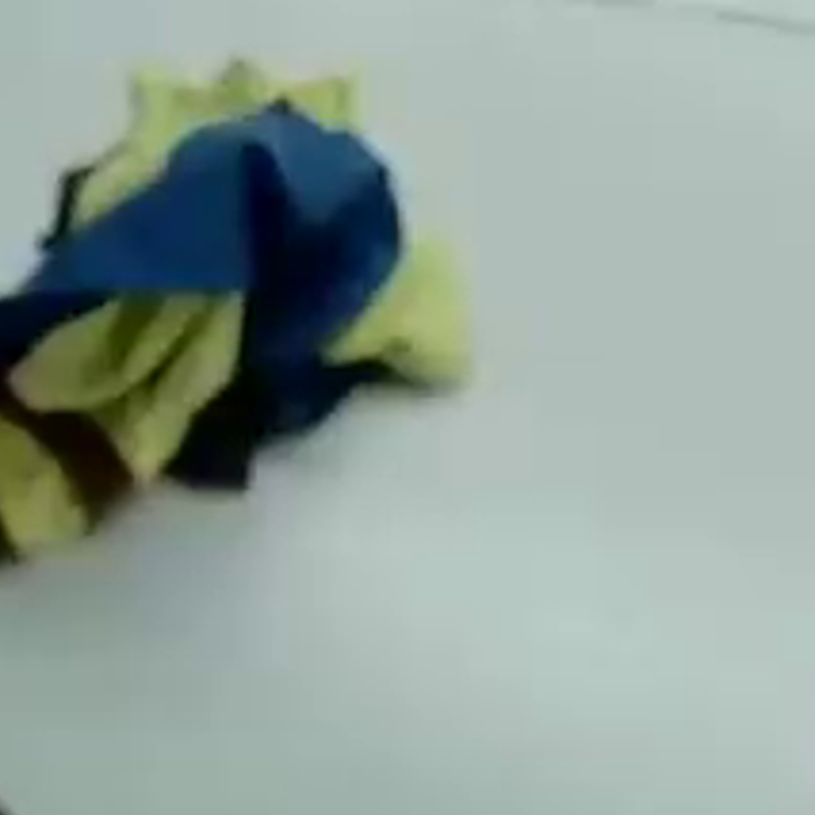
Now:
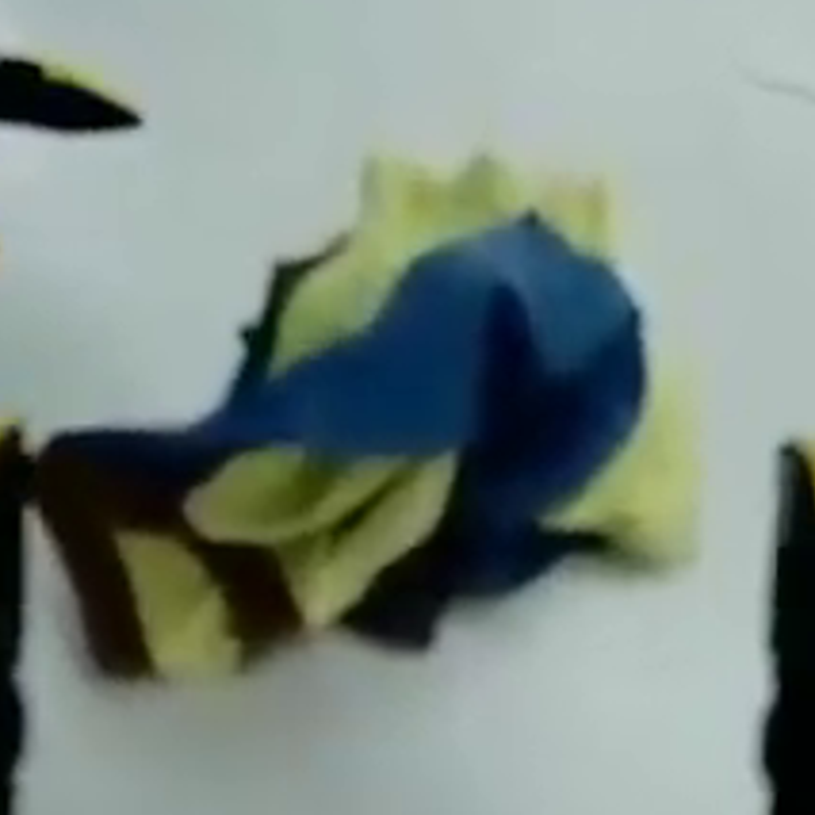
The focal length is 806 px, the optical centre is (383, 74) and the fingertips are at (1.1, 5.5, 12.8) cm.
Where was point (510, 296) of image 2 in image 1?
[264, 161]
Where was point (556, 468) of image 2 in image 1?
[330, 305]
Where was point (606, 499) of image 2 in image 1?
[380, 326]
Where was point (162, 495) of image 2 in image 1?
out of view
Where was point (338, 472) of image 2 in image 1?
[139, 333]
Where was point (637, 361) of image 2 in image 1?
[389, 209]
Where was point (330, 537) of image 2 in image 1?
[143, 392]
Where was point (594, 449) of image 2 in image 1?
[362, 285]
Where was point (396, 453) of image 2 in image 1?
[186, 307]
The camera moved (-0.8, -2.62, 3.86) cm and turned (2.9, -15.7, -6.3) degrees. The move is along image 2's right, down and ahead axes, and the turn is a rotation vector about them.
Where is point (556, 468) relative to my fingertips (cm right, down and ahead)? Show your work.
Match in image 1: (330, 305)
Lens distortion: too large to triangulate
Estimated depth: about 22.3 cm
Right of the camera: about 5.3 cm
Down from the camera: about 12.1 cm
From the fingertips = (right, down, depth) - fingertips = (5.3, 12.1, 22.3) - (1.1, 5.5, 12.8) = (4.2, 6.6, 9.5) cm
Between the fingers? no
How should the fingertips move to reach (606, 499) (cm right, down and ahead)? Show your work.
Match in image 1: (380, 326)
Lens distortion: too large to triangulate
Estimated depth: about 22.5 cm
Right of the camera: about 7.1 cm
Down from the camera: about 13.6 cm
From the fingertips = (right, down, depth) - fingertips = (7.1, 13.6, 22.5) - (1.1, 5.5, 12.8) = (6.0, 8.1, 9.7) cm
Between the fingers? no
